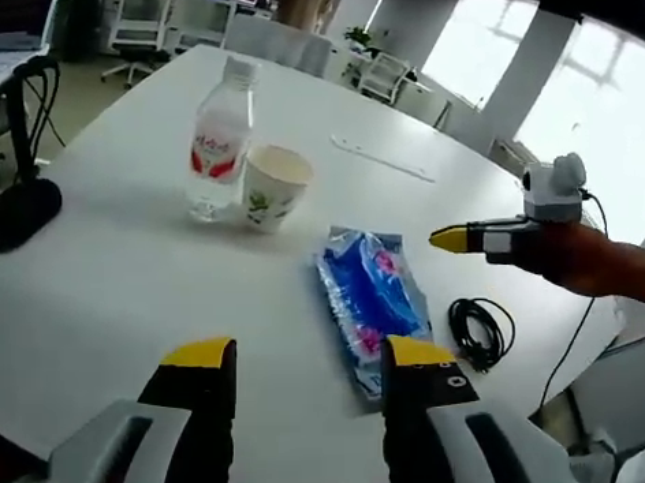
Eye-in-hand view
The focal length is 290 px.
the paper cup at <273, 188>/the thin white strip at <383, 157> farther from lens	the thin white strip
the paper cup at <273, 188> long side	9.4 cm
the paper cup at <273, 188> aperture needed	6.0 cm
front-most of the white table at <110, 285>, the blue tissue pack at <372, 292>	the white table
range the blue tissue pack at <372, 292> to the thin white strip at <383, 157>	44.6 cm
